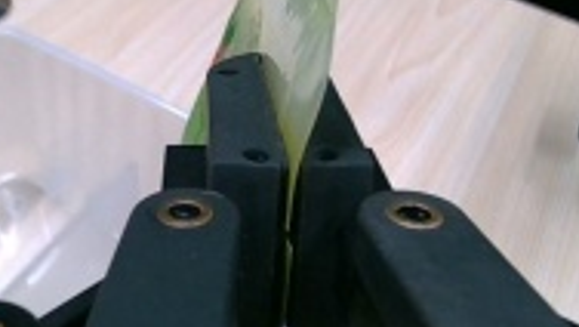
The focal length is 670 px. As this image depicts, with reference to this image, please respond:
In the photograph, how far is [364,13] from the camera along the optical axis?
0.48 m

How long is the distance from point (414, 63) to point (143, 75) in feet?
0.59

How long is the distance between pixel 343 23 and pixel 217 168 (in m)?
0.40

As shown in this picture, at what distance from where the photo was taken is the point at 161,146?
0.908 ft

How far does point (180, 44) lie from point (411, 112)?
6.02 inches

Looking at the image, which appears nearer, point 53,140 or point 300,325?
point 300,325

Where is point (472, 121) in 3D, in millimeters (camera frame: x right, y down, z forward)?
(112, -27, 427)

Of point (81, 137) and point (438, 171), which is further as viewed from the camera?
point (438, 171)

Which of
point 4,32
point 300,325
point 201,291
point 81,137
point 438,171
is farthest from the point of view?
point 438,171

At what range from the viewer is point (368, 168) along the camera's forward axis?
0.09m

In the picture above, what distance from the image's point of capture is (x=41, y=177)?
1.092 feet

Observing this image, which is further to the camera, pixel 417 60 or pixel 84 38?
pixel 417 60

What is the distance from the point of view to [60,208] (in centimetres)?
33.1

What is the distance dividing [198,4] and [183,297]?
41.9 cm

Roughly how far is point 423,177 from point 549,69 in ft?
0.50

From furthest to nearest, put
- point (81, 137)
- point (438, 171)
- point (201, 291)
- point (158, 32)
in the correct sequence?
point (158, 32)
point (438, 171)
point (81, 137)
point (201, 291)

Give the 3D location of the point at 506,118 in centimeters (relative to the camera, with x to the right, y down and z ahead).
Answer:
(13.4, -2.9, 43.3)

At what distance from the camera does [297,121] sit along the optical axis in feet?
0.30

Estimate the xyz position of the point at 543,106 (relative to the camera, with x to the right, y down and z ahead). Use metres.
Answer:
(0.162, -0.038, 0.448)

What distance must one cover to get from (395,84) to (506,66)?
86mm

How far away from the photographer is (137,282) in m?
0.06

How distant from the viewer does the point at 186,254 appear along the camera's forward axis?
0.07 m

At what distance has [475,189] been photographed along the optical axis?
1.279 ft
